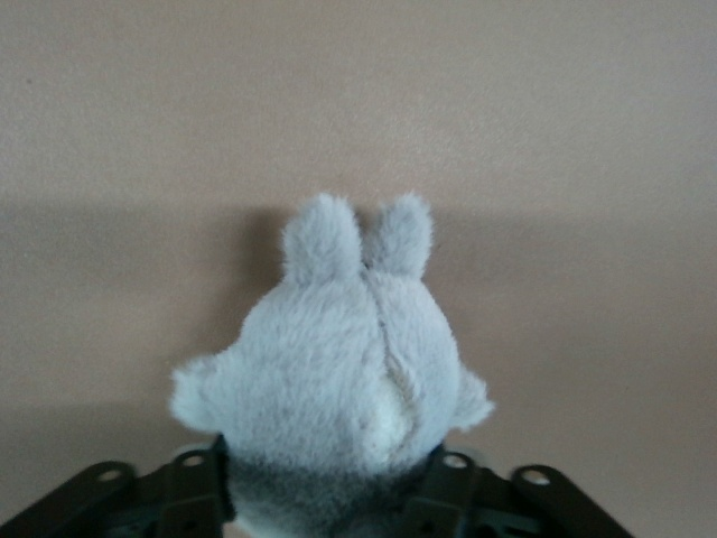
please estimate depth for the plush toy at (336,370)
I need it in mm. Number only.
117
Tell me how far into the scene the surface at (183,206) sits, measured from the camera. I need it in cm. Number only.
15
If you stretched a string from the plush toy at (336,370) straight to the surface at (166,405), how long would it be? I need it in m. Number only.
0.08
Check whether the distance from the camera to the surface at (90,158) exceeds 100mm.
Yes
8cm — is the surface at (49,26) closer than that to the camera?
No
